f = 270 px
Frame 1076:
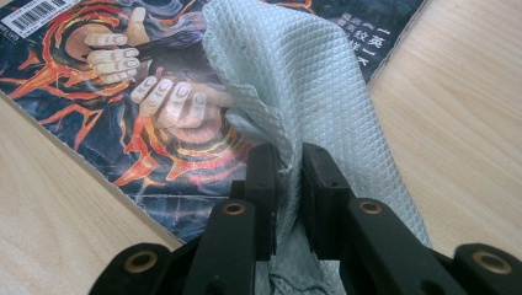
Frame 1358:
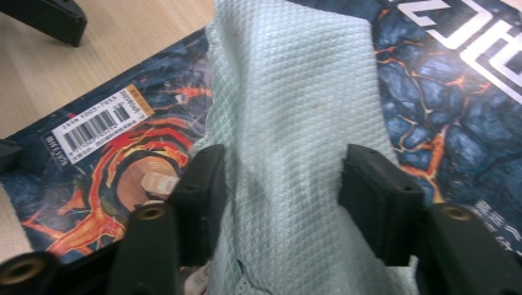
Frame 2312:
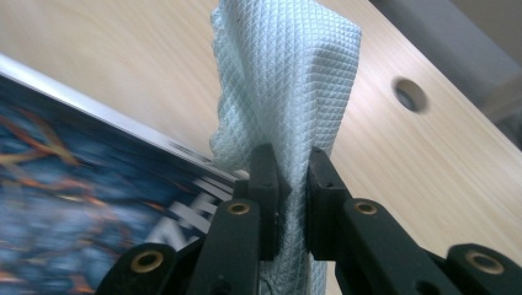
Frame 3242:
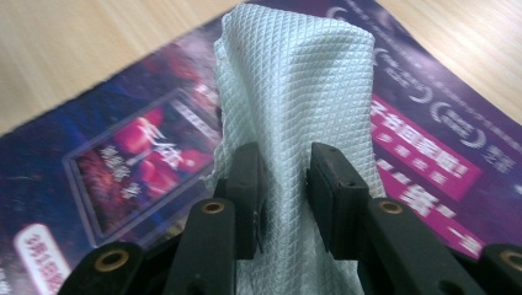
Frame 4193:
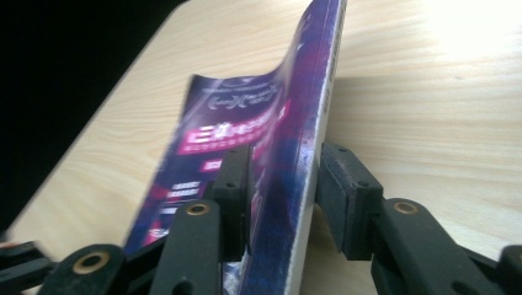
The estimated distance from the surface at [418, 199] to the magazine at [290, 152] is 2.6 inches.
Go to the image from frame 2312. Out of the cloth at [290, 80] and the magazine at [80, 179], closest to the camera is the cloth.
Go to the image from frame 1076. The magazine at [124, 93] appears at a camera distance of 5.0 inches.
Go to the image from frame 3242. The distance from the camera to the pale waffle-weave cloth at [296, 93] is 3.5 inches.
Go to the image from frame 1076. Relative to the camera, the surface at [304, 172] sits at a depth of 3.4 inches.
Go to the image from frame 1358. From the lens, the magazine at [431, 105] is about 5.1 inches away.
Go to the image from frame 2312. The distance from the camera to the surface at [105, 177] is 6.6 inches.
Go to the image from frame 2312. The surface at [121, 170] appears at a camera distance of 6.8 inches.
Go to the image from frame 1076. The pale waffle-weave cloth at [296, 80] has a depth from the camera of 3.8 inches.
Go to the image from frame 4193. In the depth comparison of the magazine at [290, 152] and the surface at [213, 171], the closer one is the magazine at [290, 152].
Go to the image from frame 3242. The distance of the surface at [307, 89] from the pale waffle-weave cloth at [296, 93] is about 0.2 inches.
